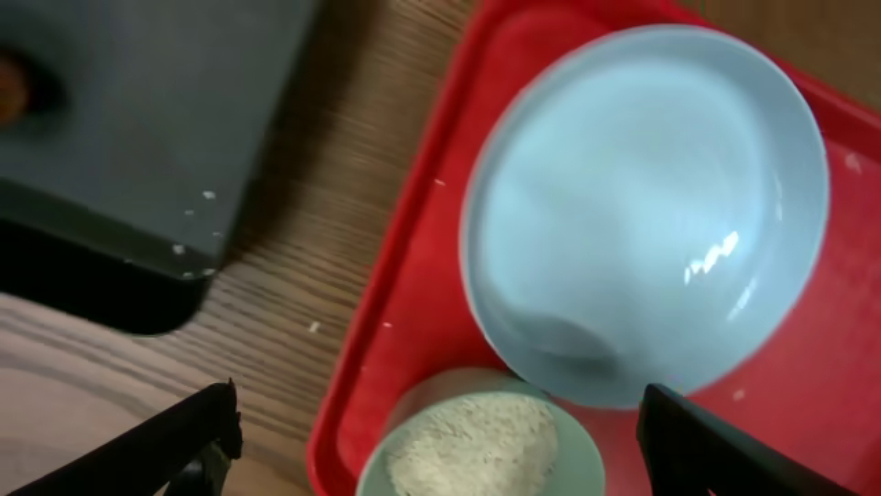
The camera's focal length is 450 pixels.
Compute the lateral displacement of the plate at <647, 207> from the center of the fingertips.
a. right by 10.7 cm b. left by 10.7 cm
a
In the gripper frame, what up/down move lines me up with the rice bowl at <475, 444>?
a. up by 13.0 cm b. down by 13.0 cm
b
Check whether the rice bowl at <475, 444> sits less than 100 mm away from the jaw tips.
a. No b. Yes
a
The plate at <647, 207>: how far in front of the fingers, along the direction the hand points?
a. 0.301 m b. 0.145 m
b
